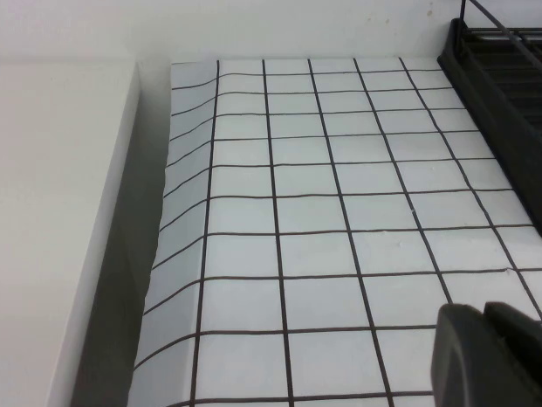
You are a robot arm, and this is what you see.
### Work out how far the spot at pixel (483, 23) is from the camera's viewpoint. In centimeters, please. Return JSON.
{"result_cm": 56.3}

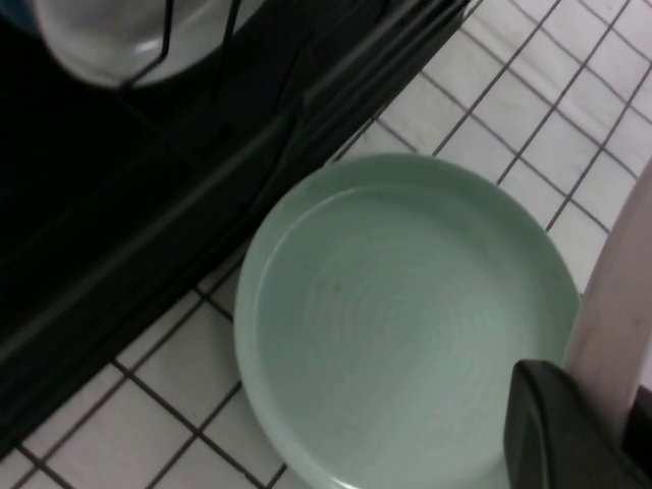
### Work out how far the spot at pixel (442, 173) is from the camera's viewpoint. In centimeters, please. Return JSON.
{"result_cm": 39.4}

